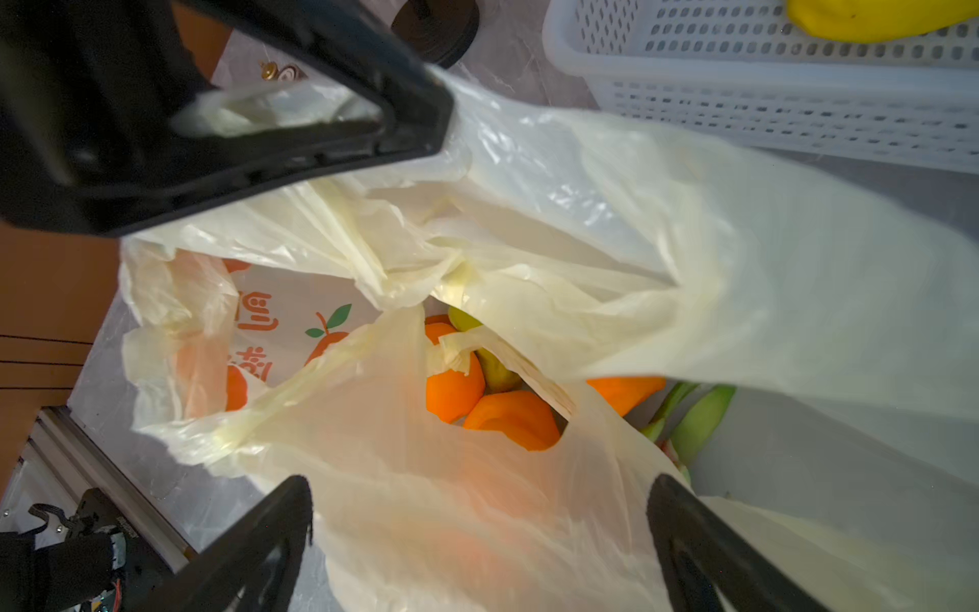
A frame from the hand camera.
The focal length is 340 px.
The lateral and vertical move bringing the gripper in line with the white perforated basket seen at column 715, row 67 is 12.7 cm to the right and 10.7 cm up.
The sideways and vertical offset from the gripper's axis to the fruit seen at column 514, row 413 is 2.8 cm to the right and 8.7 cm down.
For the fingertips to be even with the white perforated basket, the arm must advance 14.8 cm.
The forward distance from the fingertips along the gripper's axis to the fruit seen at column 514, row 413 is 11.6 cm.
